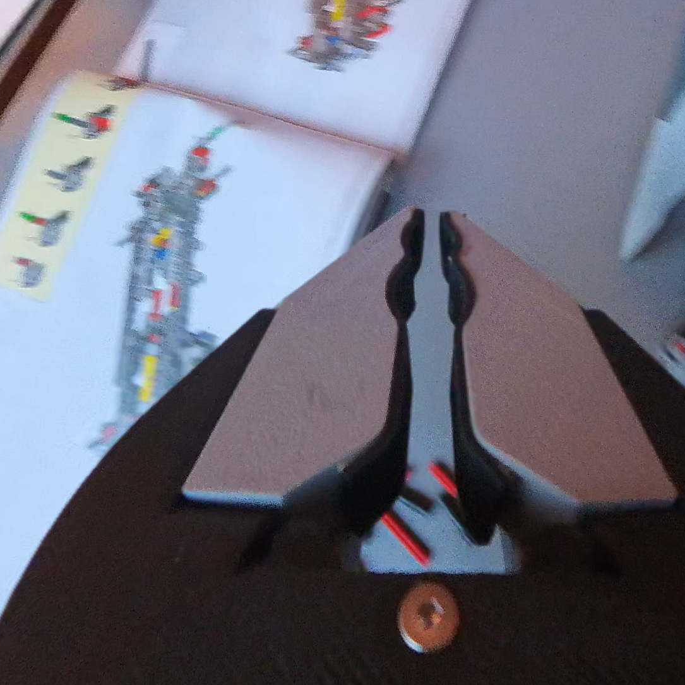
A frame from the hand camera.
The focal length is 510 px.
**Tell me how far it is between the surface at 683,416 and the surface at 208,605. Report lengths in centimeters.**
~6.5 cm

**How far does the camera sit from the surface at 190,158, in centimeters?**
~27.0 cm

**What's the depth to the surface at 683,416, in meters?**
~0.070 m

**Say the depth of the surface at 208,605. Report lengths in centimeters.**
~5.9 cm

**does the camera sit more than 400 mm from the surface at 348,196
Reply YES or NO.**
NO

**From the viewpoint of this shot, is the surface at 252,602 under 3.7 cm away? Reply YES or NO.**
NO

